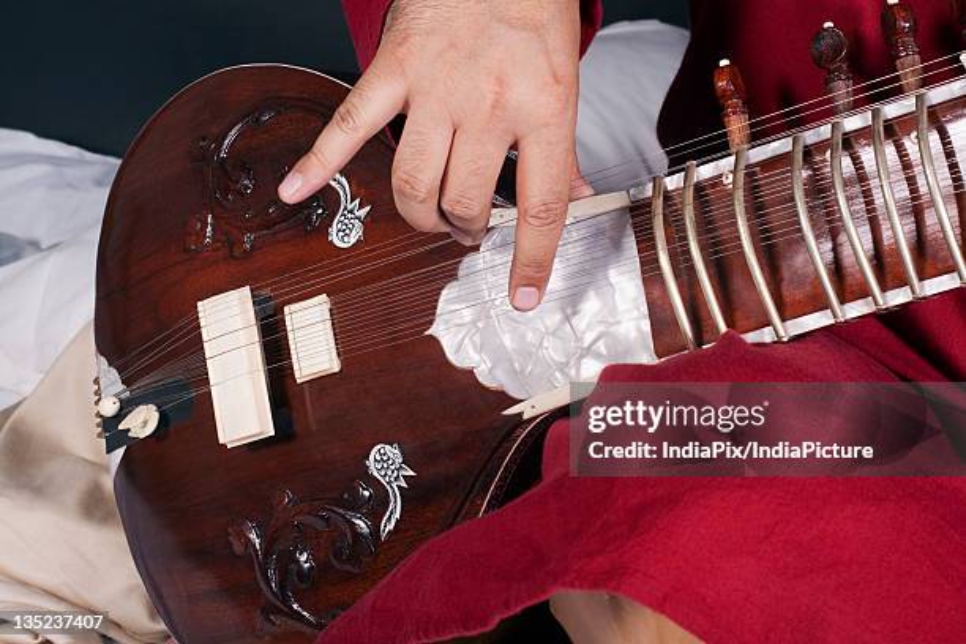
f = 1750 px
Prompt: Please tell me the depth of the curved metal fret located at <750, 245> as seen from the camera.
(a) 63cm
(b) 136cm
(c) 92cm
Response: c

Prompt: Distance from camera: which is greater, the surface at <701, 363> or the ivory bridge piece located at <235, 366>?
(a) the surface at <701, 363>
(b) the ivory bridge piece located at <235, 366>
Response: b

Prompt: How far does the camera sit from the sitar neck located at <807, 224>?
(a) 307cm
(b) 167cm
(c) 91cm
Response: c

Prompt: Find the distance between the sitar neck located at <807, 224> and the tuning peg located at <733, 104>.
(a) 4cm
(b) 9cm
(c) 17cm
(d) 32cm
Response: b

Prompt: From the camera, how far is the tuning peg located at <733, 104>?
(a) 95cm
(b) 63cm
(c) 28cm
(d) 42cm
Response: a

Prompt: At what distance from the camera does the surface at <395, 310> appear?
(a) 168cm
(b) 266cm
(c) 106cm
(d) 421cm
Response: c

